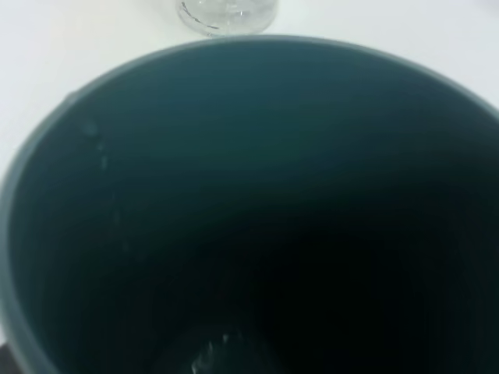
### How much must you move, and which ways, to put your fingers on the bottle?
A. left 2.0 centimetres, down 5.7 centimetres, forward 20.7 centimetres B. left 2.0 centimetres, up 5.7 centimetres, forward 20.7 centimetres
B.

